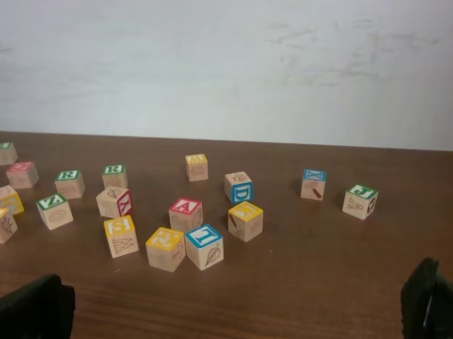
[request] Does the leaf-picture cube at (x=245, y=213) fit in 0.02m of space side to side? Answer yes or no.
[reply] no
